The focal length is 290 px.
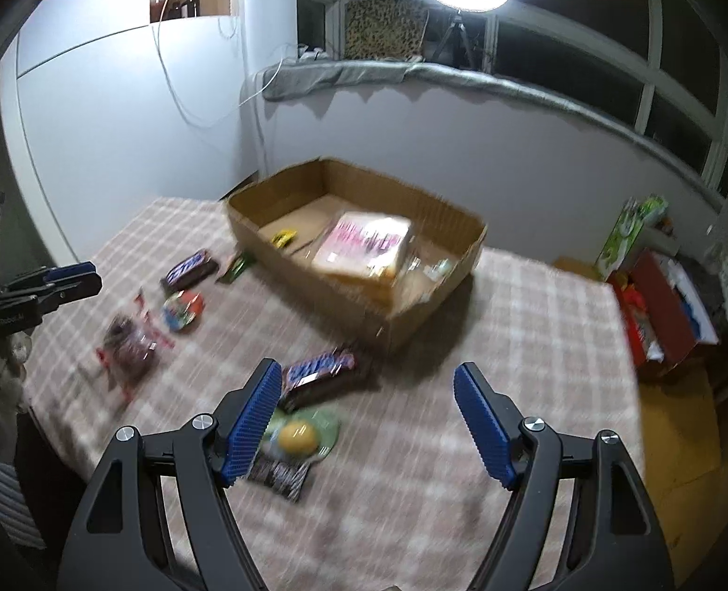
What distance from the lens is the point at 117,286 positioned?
288 millimetres

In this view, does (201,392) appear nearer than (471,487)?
No

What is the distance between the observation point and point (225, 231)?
0.363 m

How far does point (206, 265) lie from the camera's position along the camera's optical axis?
296 millimetres

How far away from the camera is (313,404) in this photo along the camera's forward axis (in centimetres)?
20.7

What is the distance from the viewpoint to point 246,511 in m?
0.145

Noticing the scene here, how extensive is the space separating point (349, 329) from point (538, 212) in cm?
68.5

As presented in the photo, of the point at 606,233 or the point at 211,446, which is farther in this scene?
the point at 606,233

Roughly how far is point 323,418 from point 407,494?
3.27 inches

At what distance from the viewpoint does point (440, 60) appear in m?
0.848

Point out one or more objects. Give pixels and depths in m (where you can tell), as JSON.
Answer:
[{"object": "green carton", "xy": [631, 232]}, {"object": "red box", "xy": [659, 312]}, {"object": "black-and-white packet", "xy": [279, 476], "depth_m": 0.158}, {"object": "pink packet", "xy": [364, 242], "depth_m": 0.273}, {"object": "cardboard box", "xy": [317, 293], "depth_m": 0.236}]

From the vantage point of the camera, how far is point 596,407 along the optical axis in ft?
0.614

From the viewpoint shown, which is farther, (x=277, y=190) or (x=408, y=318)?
(x=277, y=190)

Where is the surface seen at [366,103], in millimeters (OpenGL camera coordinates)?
(5, 474, -601)

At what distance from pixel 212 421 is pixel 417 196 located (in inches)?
12.09

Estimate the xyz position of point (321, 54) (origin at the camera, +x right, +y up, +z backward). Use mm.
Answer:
(-152, 850, -750)

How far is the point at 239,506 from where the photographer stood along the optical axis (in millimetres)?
147

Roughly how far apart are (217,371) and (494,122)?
0.714 m
